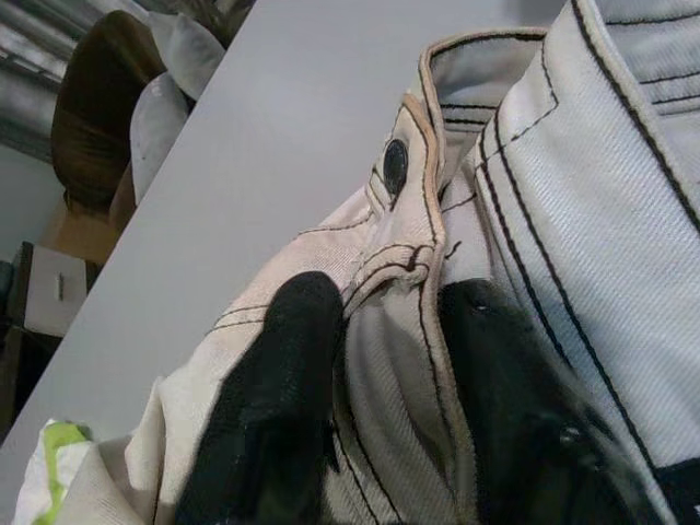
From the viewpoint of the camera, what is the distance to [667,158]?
71mm

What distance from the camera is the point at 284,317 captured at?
79 millimetres

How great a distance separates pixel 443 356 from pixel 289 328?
0.027 metres

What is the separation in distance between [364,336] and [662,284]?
0.171ft

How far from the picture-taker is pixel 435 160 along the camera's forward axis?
3.84 inches

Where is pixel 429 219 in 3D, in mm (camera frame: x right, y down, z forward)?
(15, -9, 90)

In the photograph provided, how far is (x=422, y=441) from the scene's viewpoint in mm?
80

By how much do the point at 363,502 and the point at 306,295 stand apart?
0.133 ft

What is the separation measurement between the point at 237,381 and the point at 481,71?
0.097 metres

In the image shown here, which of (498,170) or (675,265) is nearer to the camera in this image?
(675,265)

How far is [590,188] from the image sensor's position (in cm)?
7.9

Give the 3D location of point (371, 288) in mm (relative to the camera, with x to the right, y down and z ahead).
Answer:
(4, 5, 93)

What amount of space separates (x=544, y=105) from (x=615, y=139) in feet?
0.060

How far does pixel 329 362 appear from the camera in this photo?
7.5 cm

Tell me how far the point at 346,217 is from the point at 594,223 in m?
0.082

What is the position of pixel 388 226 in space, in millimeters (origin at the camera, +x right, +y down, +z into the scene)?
(8, -8, 104)

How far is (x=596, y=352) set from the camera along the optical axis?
0.255 ft

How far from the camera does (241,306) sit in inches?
5.42

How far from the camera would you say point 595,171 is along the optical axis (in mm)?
78
